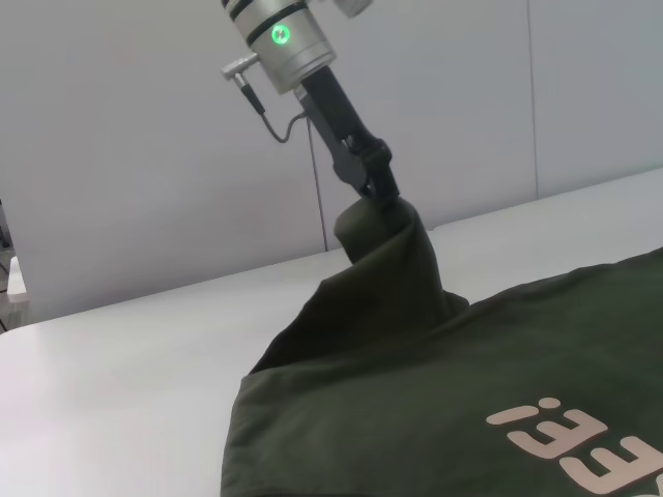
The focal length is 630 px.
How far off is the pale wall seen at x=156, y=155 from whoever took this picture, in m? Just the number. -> 0.818
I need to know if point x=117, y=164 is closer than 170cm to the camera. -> Yes
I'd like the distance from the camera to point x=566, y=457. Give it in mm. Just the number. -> 356
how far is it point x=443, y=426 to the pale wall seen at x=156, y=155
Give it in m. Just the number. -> 0.565
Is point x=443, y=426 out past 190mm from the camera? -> Yes
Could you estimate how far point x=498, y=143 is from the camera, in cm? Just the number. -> 100.7
